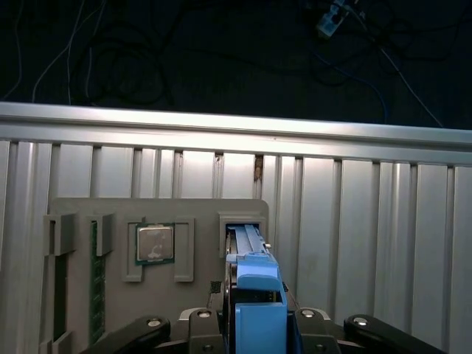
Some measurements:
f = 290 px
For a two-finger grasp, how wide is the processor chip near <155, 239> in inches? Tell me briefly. Just about 1.3 inches.
